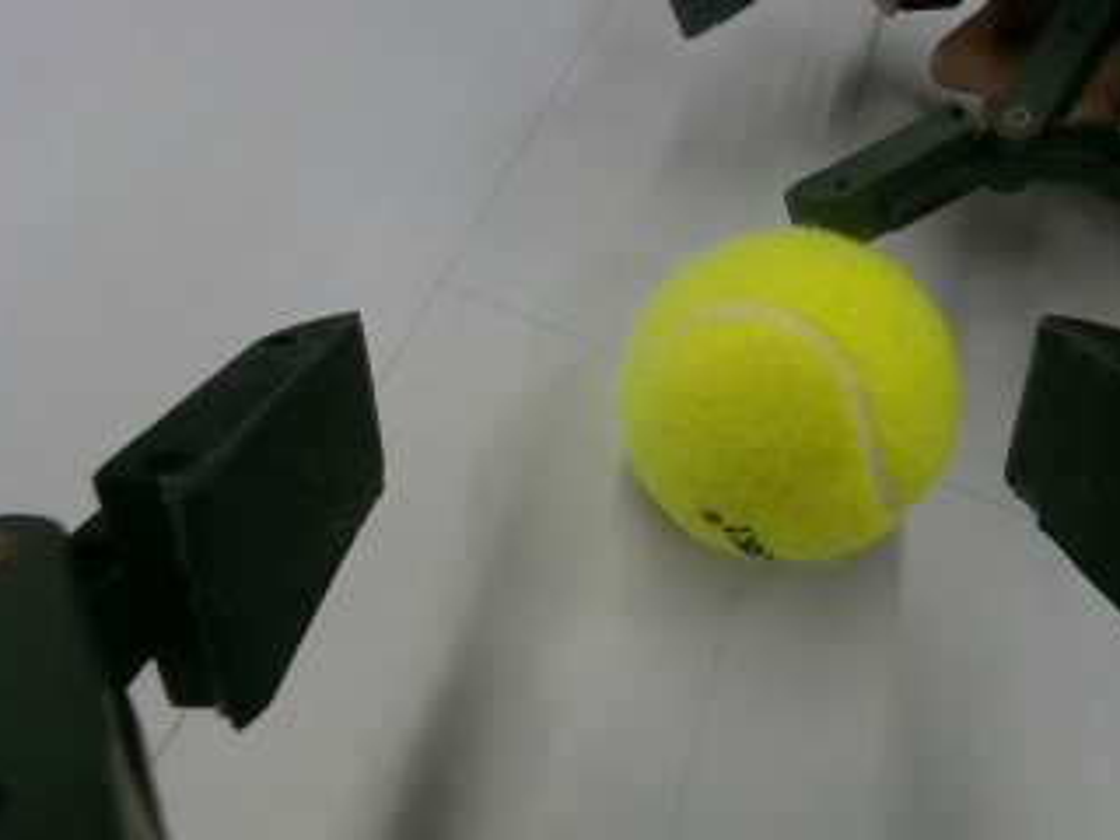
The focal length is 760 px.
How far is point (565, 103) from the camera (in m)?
0.234
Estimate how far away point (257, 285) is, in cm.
17.8
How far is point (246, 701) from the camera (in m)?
0.072
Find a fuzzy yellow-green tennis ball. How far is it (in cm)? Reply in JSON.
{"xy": [789, 365], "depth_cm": 12.5}
